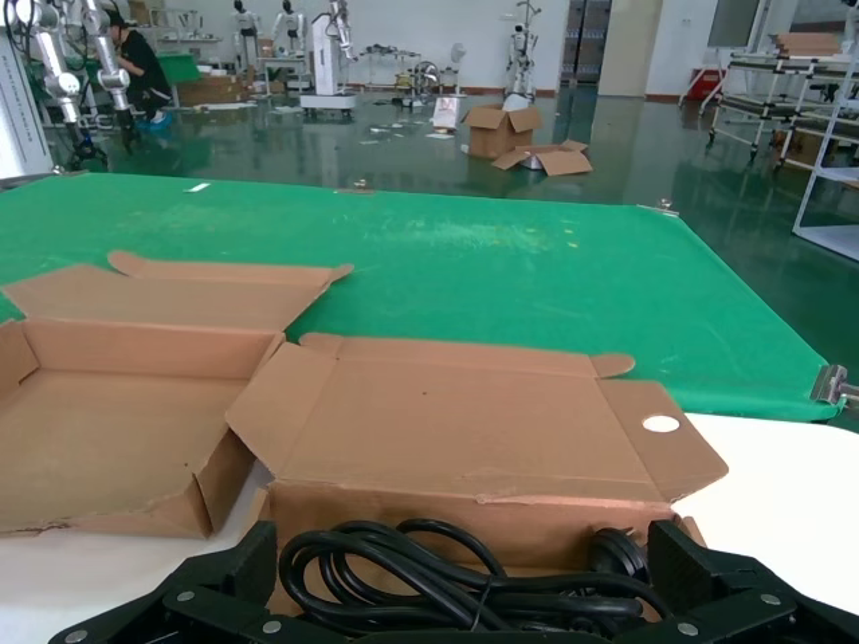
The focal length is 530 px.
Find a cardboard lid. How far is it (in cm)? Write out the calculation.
Position in the image: (478, 421)
Endpoints: (233, 406), (700, 437)
Size in the image = √((700 − 233)² + (437 − 406)²) = 468 px
Actual size ≈ 31.5 cm
Depth = focal length × actual size ÷ size in the image = 530 × 31.5 ÷ 468 = 35.7 cm
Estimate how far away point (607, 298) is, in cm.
60.3
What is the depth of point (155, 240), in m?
0.737
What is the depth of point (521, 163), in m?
3.534
